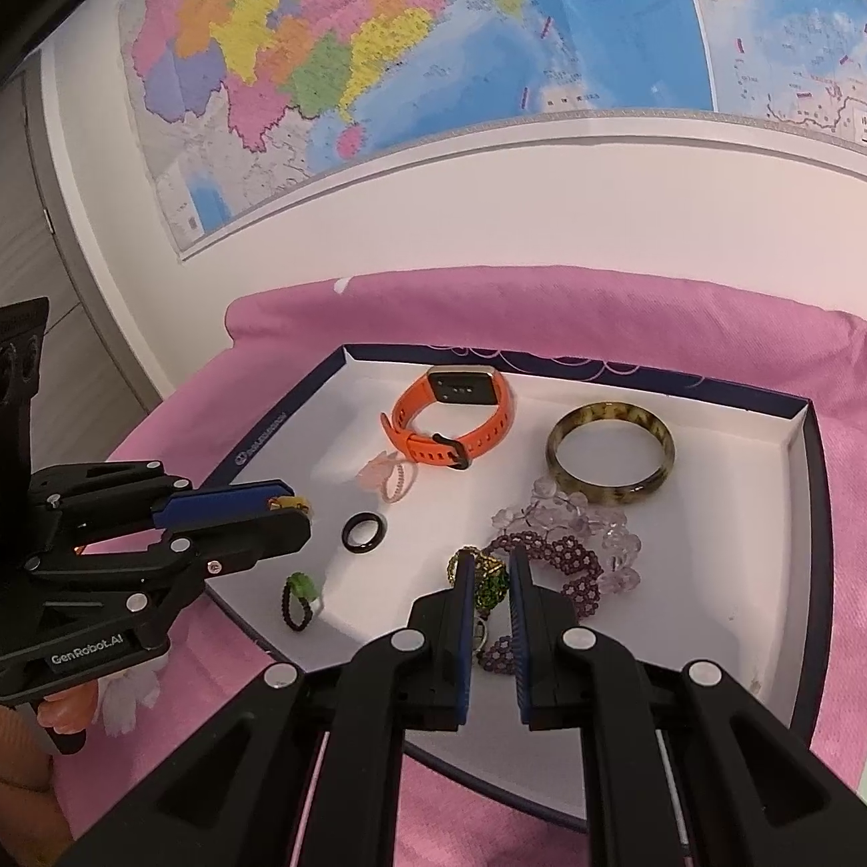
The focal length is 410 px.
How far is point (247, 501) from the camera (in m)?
0.14
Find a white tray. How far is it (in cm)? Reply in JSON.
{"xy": [725, 564], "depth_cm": 14.1}
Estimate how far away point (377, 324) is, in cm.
35.7
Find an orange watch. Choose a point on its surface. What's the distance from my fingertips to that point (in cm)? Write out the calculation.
Where the fingertips would meet: pixel (491, 574), depth: about 12.9 cm
Orange watch: pixel (447, 383), depth: about 23.3 cm
Ahead = object depth - fingertip depth = 23.3 - 12.9 = 10.4 cm
Right of the fingertips: about -2.5 cm
Down from the fingertips: about -8.1 cm
Total distance = sqrt(ahead^2 + right^2 + down^2) = sqrt(10.4^2 + (-2.5)^2 + (-8.1)^2) = 13.4 cm
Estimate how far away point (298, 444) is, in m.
0.24
